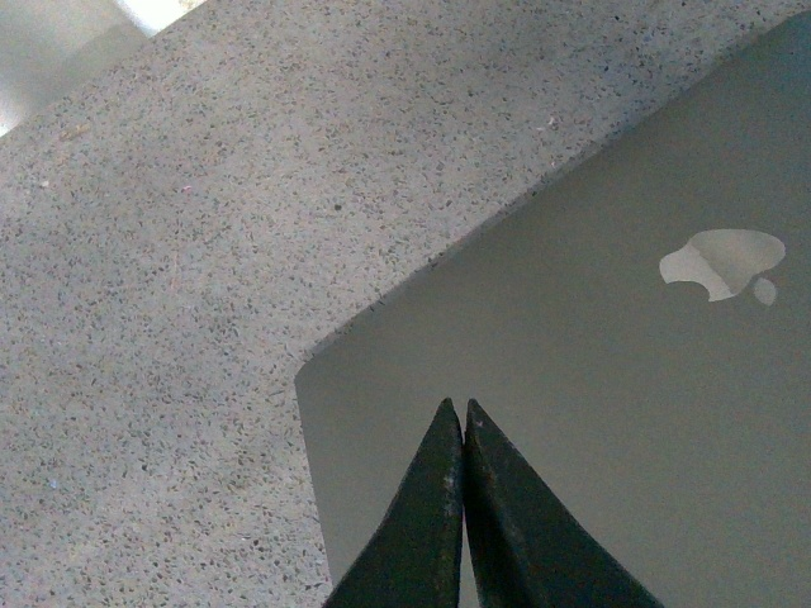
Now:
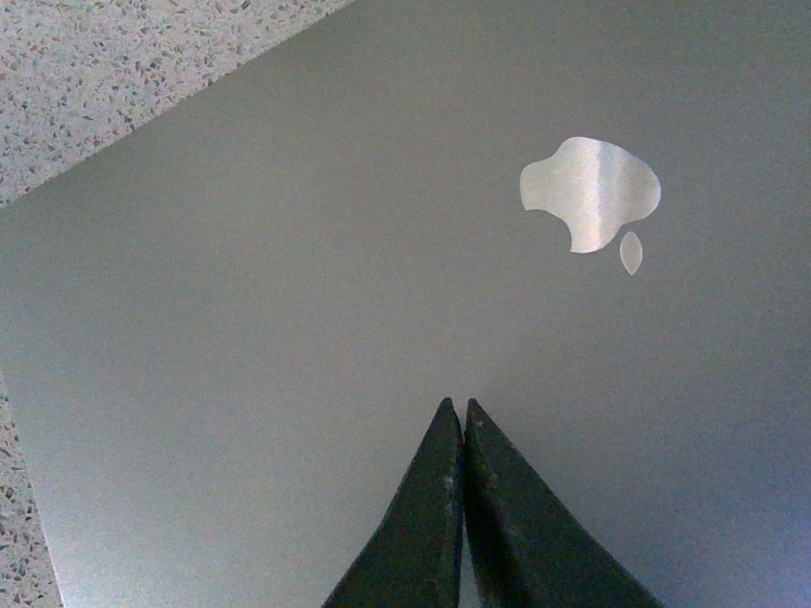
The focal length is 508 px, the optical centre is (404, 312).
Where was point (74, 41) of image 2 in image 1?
[336, 237]
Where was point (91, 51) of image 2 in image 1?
[348, 243]
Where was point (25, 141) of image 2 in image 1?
[312, 307]
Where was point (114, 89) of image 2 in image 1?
[365, 268]
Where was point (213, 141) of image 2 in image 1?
[438, 304]
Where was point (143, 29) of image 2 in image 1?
[380, 226]
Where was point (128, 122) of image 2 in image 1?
[376, 290]
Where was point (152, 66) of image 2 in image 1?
[389, 251]
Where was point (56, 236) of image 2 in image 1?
[341, 373]
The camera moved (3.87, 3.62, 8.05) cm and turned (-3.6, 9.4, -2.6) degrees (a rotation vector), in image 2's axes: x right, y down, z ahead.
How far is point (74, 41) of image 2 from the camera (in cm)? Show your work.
In image 1: (336, 237)
Lens distortion: small
Corrected for the turn = (336, 237) rotated by (3.6, -9.4, 2.6) degrees = (252, 196)
Shift in x = 252 - 74 = 178 px
Pixels from centre = 252 - 404 = -152 px
Depth = (focal length × move right - pixels from centre × move ahead) / shift = (508 × 3.87 - (-152) × 8.05) / 178 = (1965.96 - (-1223.6)) / 178 = 3189.56 / 178 = 17.9 cm
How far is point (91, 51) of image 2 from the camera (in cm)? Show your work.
In image 1: (348, 243)
Lens distortion: small
Corrected for the turn = (348, 243) rotated by (3.6, -9.4, 2.6) degrees = (264, 203)
Shift in x = 264 - 91 = 173 px
Pixels from centre = 264 - 404 = -140 px
Depth = (focal length × move right - pixels from centre × move ahead) / shift = (508 × 3.87 - (-140) × 8.05) / 173 = (1965.96 - (-1127)) / 173 = 3092.96 / 173 = 17.9 cm
